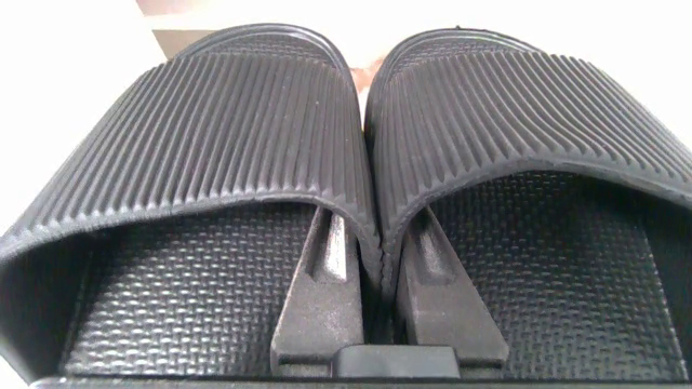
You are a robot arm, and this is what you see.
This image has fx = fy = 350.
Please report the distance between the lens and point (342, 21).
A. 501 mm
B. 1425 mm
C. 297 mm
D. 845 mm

C. 297 mm

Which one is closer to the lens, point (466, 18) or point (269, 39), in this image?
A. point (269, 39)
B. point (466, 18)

A. point (269, 39)

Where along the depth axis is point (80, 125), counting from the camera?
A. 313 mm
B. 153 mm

A. 313 mm

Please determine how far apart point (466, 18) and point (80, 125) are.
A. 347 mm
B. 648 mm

A. 347 mm

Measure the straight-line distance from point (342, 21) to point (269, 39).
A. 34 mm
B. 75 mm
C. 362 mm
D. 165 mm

D. 165 mm

